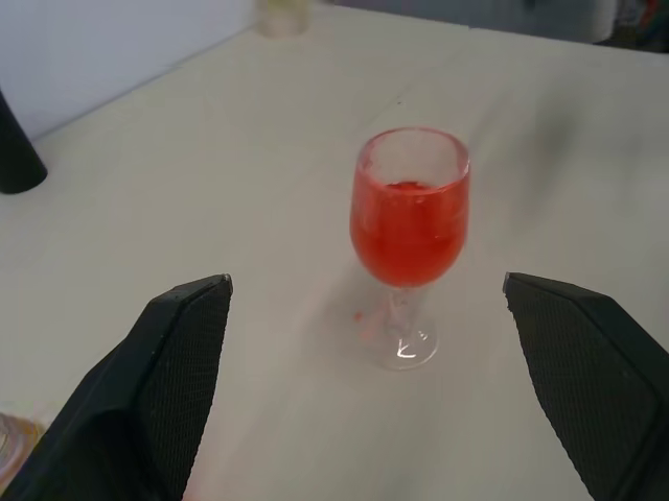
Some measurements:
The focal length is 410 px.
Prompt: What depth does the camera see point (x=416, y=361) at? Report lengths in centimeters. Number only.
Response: 31.4

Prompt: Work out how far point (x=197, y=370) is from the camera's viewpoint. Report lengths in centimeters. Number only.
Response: 7.8

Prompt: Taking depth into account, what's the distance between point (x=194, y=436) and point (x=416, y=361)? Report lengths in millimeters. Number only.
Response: 258

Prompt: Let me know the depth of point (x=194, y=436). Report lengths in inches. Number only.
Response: 3.0

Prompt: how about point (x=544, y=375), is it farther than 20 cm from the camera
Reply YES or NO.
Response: NO

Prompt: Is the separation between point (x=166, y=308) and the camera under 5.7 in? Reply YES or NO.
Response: YES

